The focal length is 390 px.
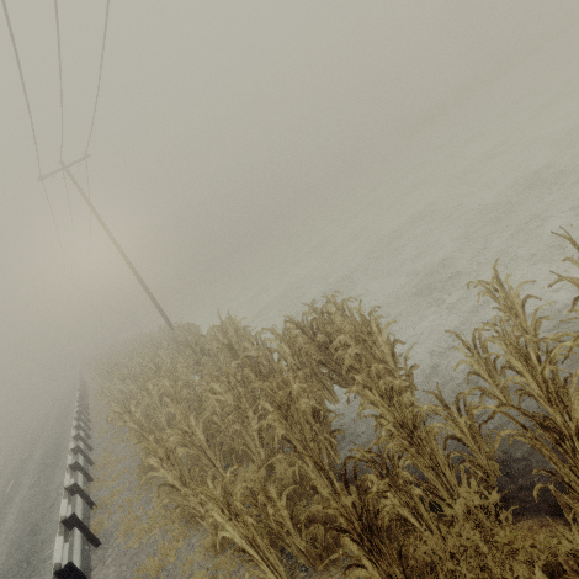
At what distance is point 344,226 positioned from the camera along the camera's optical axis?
28858 millimetres

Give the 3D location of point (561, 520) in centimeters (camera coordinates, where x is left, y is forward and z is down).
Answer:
(-253, 395, 216)

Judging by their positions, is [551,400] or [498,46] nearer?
[551,400]

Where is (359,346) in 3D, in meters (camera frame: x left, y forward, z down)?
(-1.08, 6.36, 0.89)

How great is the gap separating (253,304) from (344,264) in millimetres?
7412

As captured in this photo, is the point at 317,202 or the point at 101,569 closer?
the point at 101,569

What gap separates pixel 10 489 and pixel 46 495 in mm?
6103

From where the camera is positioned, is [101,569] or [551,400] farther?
[101,569]

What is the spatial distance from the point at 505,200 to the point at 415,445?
10.8 m

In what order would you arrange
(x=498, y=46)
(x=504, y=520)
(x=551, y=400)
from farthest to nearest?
(x=498, y=46) > (x=504, y=520) > (x=551, y=400)

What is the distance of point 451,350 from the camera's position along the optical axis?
293 inches

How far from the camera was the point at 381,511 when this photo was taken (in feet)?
11.8

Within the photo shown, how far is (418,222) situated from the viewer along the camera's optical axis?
16436 mm

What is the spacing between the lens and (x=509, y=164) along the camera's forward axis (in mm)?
15765

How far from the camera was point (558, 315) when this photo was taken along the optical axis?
6537mm

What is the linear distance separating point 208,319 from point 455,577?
27.0m

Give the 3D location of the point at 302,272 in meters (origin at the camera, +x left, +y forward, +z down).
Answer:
(-0.68, 22.45, -0.99)

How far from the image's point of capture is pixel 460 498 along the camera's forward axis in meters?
3.97

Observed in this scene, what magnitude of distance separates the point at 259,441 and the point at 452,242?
8.38 m

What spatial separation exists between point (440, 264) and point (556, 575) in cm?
856

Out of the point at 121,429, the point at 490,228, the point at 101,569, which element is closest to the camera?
the point at 101,569
